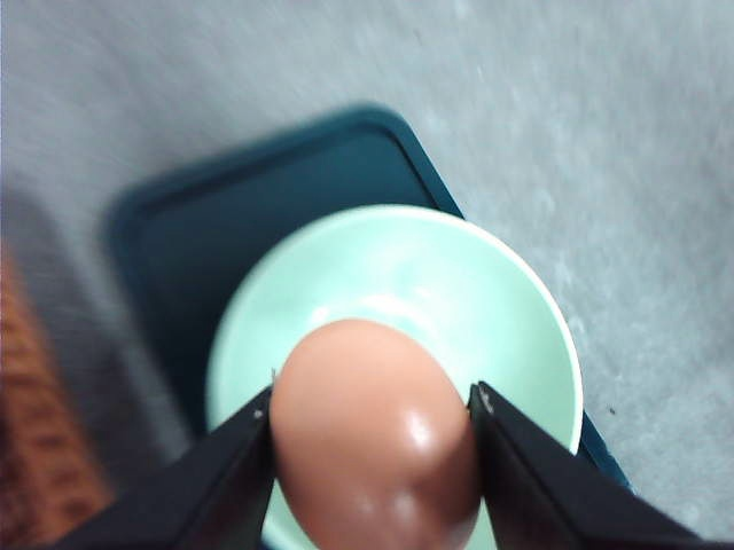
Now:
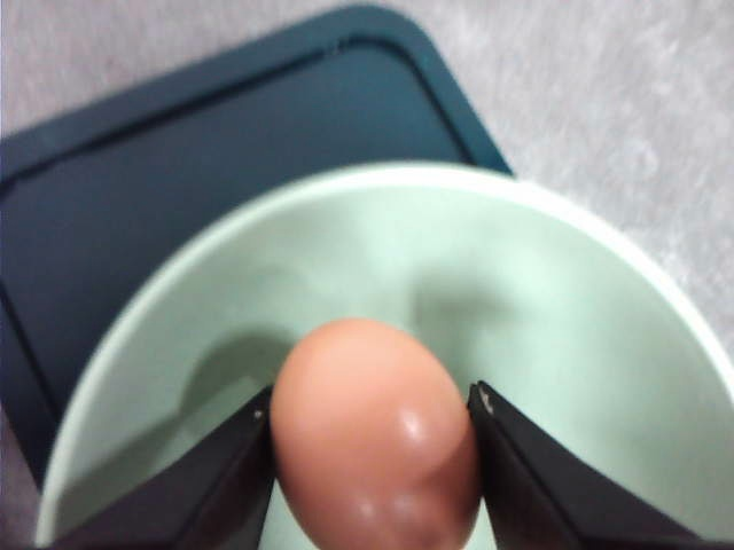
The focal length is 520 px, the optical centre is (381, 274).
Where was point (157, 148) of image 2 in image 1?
[237, 193]
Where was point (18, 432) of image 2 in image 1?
[157, 363]
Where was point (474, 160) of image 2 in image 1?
[437, 204]
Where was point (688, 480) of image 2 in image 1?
[545, 381]
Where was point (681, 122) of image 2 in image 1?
[571, 180]
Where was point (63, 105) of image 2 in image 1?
[175, 164]
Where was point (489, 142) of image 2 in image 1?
[446, 192]
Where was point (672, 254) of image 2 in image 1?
[561, 265]
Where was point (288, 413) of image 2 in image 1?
moved
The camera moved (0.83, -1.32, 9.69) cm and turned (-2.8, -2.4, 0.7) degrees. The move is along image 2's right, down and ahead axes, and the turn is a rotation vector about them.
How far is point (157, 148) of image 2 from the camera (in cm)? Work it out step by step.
Same point in image 1: (237, 193)
Lens distortion: small
Corrected for the turn = (237, 193) rotated by (2.8, 2.4, -0.7) degrees = (258, 169)
Shift in x = 258 − 157 = 101 px
Pixels from centre = 258 − 381 = -123 px
Depth = (focal length × move right − pixels from centre × move ahead) ÷ shift = (520 × 0.83 − (-123) × 9.69) ÷ 101 = (431.6 − (-1191.87)) ÷ 101 = 1623.47 ÷ 101 = 16.1 cm
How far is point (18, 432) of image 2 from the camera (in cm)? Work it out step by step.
Same point in image 1: (157, 363)
Lens distortion: small
Corrected for the turn = (157, 363) rotated by (2.8, 2.4, -0.7) degrees = (185, 338)
Shift in x = 185 − 18 = 167 px
Pixels from centre = 185 − 381 = -196 px
Depth = (focal length × move right − pixels from centre × move ahead) ÷ shift = (520 × 0.83 − (-196) × 9.69) ÷ 167 = (431.6 − (-1899.24)) ÷ 167 = 2330.84 ÷ 167 = 14.0 cm
